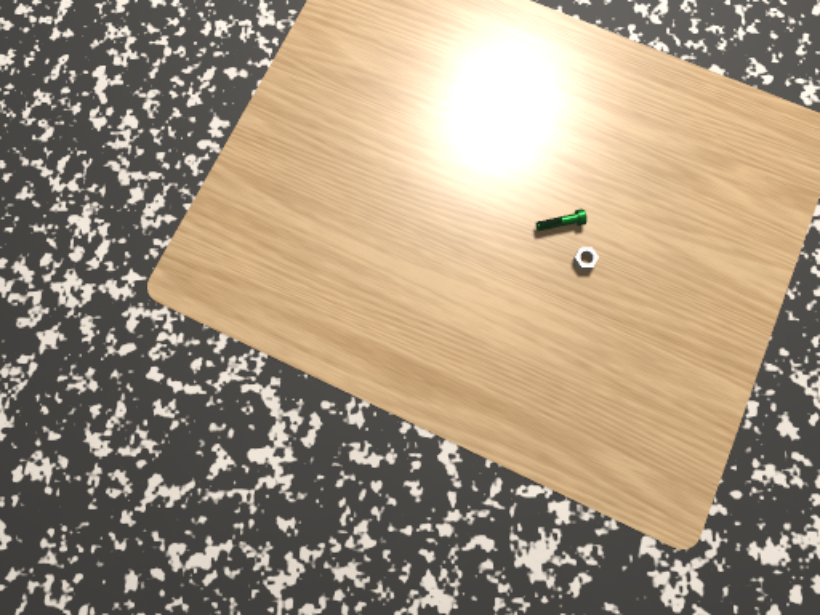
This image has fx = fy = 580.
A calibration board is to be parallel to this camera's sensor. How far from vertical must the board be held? 79°
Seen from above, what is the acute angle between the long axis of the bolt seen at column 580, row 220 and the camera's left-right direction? 12°
